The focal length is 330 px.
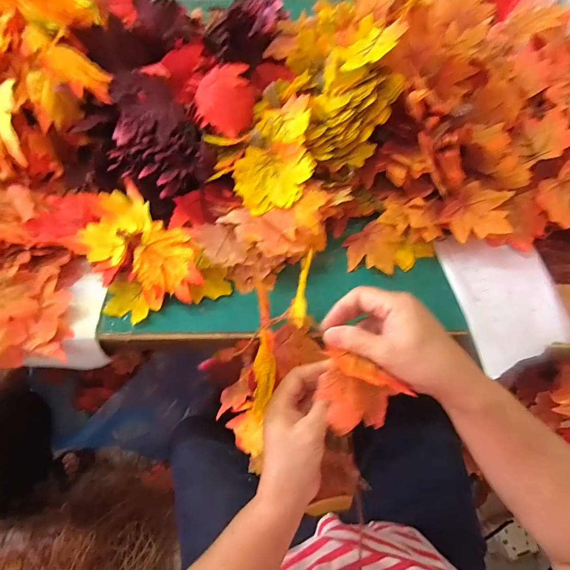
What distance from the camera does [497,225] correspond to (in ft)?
1.462

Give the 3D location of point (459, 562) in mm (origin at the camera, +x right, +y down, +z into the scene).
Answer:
(250, 397, 458)

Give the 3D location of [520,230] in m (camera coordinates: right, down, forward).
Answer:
(0.334, -0.077, 0.473)

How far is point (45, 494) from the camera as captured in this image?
92.0 cm

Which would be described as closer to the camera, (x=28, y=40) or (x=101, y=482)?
(x=28, y=40)

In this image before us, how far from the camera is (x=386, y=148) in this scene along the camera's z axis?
1.577 ft

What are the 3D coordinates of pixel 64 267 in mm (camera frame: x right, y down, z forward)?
(-291, -22, 448)

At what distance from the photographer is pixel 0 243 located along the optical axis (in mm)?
439

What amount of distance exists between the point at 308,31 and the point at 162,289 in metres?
0.412

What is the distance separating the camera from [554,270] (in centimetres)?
45.9

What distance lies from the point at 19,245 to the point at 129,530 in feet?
2.627

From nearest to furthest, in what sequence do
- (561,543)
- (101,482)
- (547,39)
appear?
(561,543)
(547,39)
(101,482)

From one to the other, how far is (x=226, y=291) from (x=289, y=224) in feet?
0.401

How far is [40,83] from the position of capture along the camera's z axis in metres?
0.452

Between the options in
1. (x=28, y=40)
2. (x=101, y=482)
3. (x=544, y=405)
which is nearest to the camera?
(x=28, y=40)

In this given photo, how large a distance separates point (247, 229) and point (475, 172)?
13.13 inches

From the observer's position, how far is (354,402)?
0.933ft

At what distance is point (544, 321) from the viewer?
43.1cm

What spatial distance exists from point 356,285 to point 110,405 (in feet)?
2.027

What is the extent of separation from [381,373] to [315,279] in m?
0.226

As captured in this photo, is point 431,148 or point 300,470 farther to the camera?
point 431,148

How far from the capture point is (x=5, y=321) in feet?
1.346
